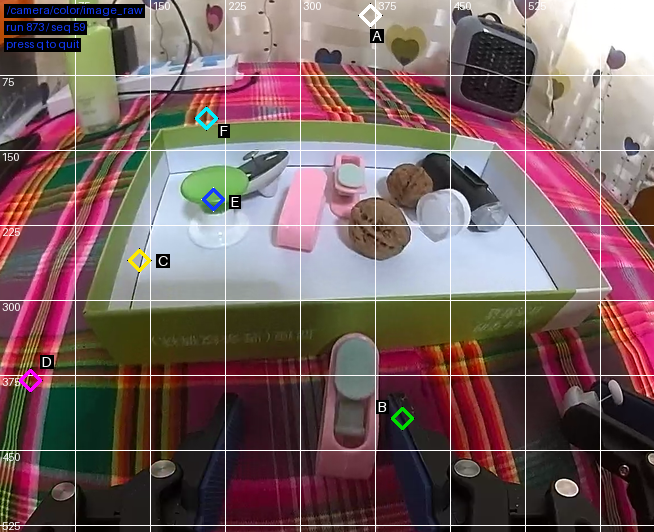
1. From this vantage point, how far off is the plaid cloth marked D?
Roughly 10.9 centimeters
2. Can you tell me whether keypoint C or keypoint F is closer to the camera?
Keypoint C
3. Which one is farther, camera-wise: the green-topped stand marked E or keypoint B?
The green-topped stand marked E
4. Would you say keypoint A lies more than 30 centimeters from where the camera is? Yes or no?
Yes
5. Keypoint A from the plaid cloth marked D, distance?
Roughly 60.4 centimeters
